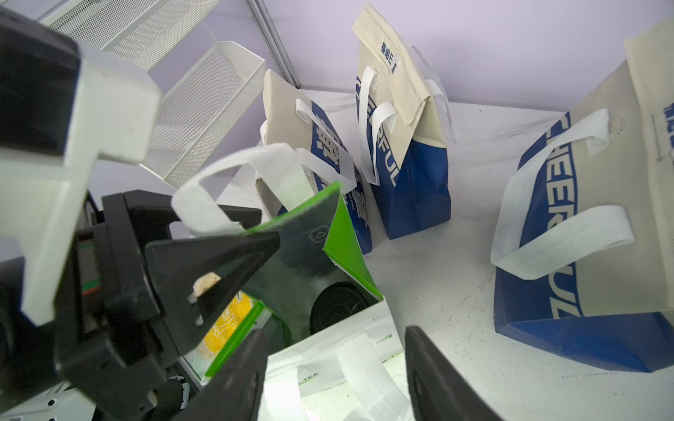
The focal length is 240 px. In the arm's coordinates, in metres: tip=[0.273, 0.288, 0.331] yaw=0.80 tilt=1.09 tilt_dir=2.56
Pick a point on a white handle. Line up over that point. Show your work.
White handle: at (597, 230)
Going straight down, the gripper lands at: (404, 366)
Error right in the image ~ 0.154 m
Error up in the image ~ 0.065 m
Image right, in the arm's axes = (cos(yaw), sin(yaw)) = (cos(0.80), sin(0.80)) = (0.697, 0.717)
Image up, in the arm's axes = (-sin(yaw), cos(yaw)) = (-0.717, 0.697)
Move = error right * image right + error up * image up = 0.154 * (0.697, 0.717) + 0.065 * (-0.717, 0.697) = (0.061, 0.156) m
Goal = tip + move = (0.273, 0.288) + (0.061, 0.156) = (0.334, 0.444) m
Length of the move = sqrt(0.061**2 + 0.156**2) = 0.168 m
Lined up already (within 0.02 m)? 0.168 >= 0.02, so no
